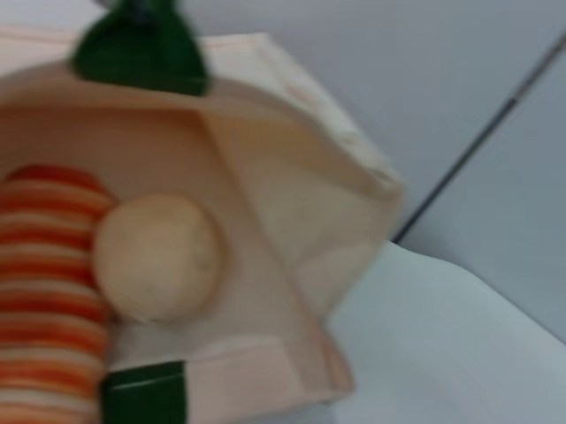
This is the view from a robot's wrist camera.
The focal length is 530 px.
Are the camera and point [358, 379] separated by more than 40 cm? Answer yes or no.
no

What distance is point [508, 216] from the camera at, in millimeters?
337

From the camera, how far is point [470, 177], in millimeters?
342

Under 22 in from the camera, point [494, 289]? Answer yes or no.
yes

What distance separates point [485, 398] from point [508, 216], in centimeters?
11.1

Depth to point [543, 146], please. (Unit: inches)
11.9

